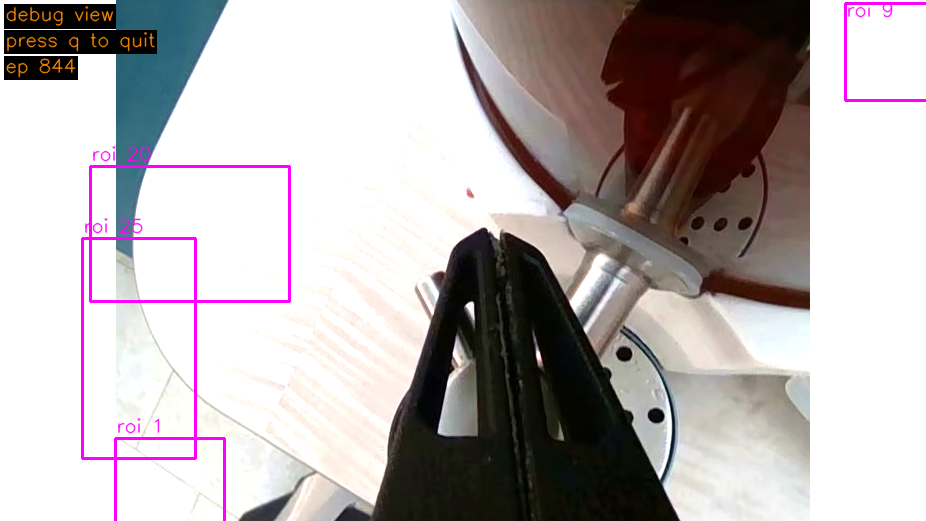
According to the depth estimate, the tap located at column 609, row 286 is 13.0 centimetres from the camera.
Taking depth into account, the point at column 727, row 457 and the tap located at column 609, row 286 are 25.8 centimetres apart.
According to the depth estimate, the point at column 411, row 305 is 39.0 centimetres from the camera.
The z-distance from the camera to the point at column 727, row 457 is 33.7 centimetres.
